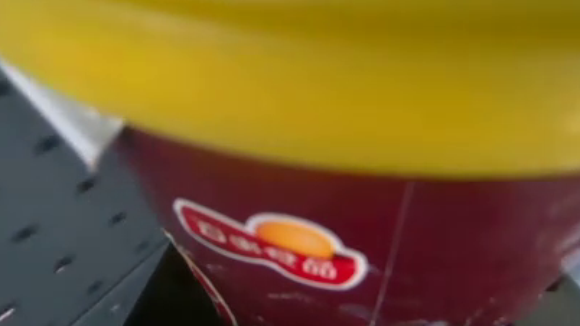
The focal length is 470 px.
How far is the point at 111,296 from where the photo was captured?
0.222 meters

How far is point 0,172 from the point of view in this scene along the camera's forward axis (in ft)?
0.488

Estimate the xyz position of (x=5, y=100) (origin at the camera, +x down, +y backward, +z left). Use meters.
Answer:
(-0.018, -0.138, 0.080)

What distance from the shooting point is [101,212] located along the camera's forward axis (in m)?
0.189

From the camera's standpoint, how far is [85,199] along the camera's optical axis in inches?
7.03

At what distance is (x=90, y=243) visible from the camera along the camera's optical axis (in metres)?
0.193

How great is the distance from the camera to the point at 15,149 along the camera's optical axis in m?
0.149

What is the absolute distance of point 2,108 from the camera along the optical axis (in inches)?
5.47

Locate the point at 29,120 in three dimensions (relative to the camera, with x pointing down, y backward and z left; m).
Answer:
(-0.013, -0.147, 0.077)

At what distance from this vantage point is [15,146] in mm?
148

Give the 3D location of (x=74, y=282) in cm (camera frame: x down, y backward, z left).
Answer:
(4.9, -19.9, 8.8)

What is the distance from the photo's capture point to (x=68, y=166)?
0.165 m
